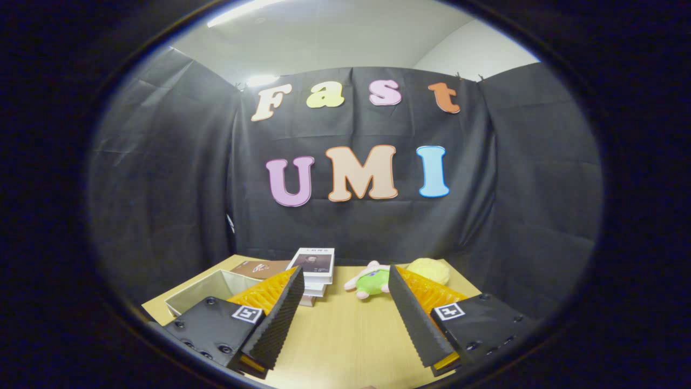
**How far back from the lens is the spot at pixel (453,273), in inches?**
23.5 inches

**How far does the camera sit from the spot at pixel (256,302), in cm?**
7.8 centimetres

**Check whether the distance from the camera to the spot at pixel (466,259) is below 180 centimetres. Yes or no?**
yes

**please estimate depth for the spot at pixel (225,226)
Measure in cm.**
91.9 centimetres

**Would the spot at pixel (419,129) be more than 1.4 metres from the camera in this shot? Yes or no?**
no

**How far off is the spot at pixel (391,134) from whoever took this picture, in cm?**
89.8 centimetres

